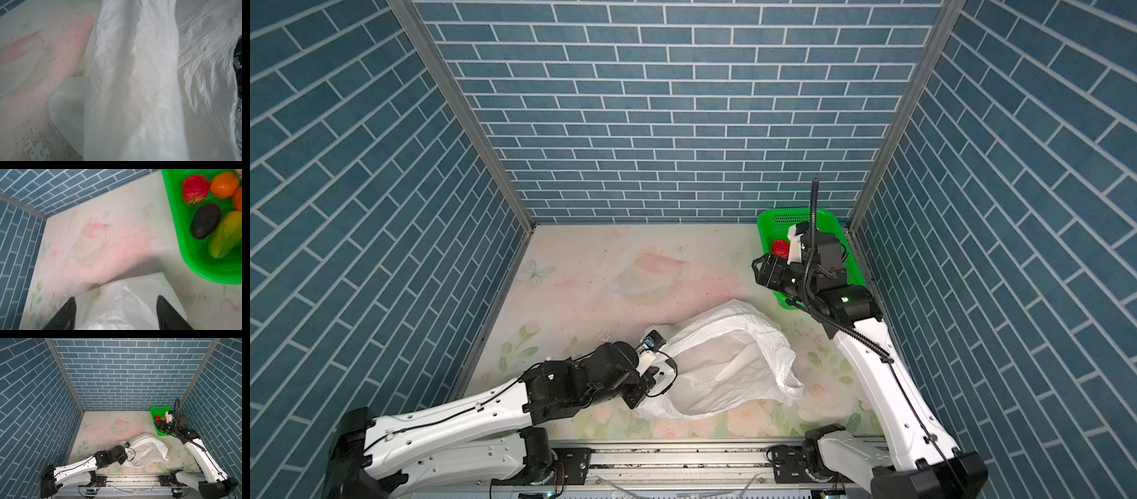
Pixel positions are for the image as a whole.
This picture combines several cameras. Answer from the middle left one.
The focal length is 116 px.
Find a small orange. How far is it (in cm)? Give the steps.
Location: (223, 184)
Endpoints: (216, 175), (232, 194)
Size in the image = √((232 − 216)² + (194 − 175)²) = 25 px
Physical size ≈ 6.0 cm
Distance = focal length × physical size ÷ size in the image = 116 × 6.0 ÷ 25 = 27.8 cm
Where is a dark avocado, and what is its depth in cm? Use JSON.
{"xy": [205, 221], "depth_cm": 28.1}
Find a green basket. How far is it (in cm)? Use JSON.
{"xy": [171, 199], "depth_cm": 29.9}
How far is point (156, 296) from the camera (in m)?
0.248
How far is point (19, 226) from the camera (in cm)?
73.2
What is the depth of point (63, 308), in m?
0.079
